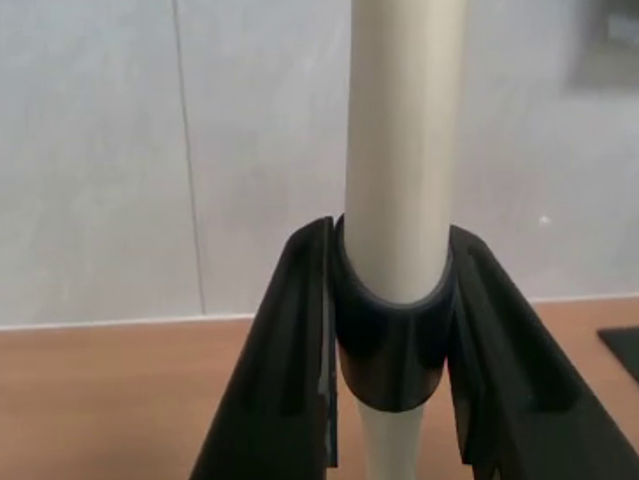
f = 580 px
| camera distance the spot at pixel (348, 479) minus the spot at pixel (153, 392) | -0.14 metres |
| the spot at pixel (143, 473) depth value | 0.51 metres |
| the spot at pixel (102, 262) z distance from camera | 0.71 metres |
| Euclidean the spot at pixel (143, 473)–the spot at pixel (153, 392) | 0.10 metres |
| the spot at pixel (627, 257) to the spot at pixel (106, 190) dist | 0.73 metres |
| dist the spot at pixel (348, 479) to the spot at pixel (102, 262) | 0.42 metres |
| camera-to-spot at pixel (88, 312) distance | 0.73 metres |
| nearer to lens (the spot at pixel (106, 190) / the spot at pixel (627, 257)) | the spot at pixel (106, 190) |
